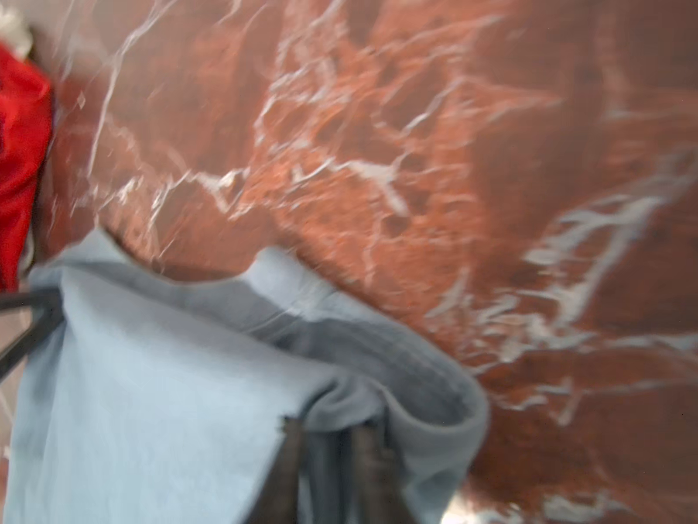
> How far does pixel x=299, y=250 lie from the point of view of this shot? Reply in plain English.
It's 12.4 cm away.
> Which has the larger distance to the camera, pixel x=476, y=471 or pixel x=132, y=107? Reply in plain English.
Pixel x=132, y=107.
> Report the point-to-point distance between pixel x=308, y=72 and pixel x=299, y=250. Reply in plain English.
approx 7.0 cm
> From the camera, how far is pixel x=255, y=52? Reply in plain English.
Looks like 13.6 cm.
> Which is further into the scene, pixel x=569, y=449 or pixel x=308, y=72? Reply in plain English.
Looks like pixel x=308, y=72.
